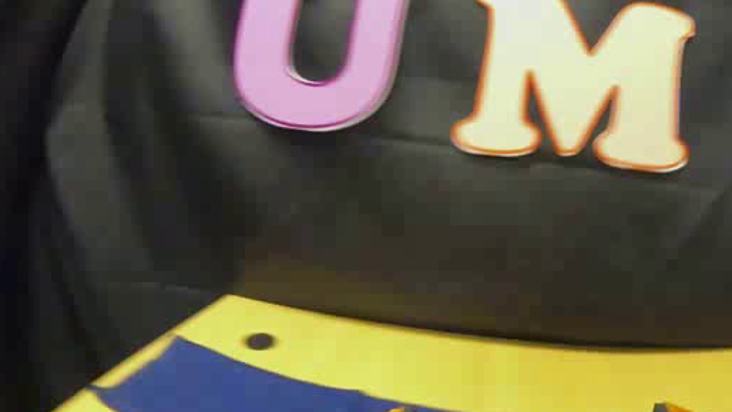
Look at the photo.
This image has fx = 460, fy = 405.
Q1. which one closer to camera, the yellow table @ <541, 368> or pixel <194, 153>? (Use 'None' if it's out of view.)
A1. yellow table @ <541, 368>

